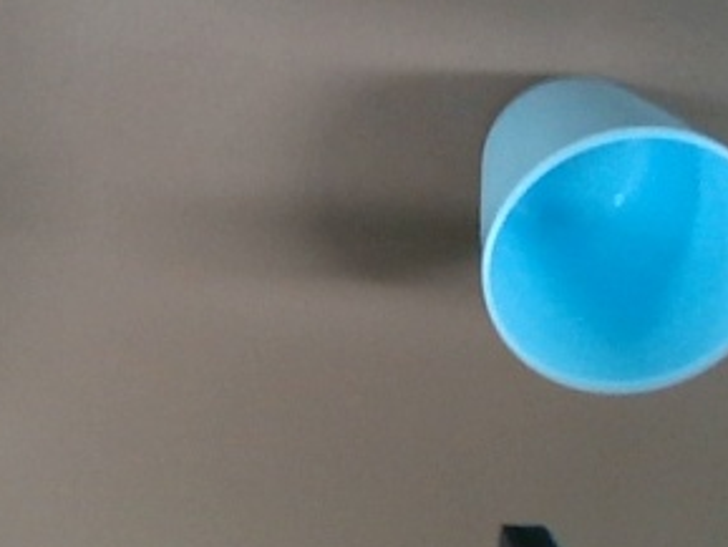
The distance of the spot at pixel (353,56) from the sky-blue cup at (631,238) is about 11 centimetres.
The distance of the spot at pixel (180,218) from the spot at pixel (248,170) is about 3 centimetres.
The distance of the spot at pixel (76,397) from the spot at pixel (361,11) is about 19 centimetres.
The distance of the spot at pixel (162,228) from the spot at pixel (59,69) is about 7 centimetres.
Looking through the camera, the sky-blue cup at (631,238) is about 33 centimetres away.
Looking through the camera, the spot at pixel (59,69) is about 32 centimetres away.
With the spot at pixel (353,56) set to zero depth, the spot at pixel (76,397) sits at 6 centimetres.
